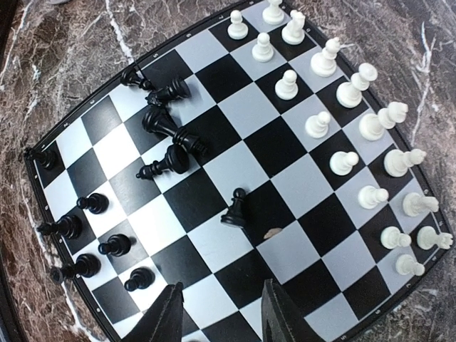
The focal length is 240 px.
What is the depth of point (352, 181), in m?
0.15
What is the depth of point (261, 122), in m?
0.16
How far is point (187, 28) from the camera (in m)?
0.18
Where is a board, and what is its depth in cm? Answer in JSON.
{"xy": [328, 259], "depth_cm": 14.4}
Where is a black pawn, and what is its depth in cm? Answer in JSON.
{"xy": [233, 219], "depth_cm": 14.1}
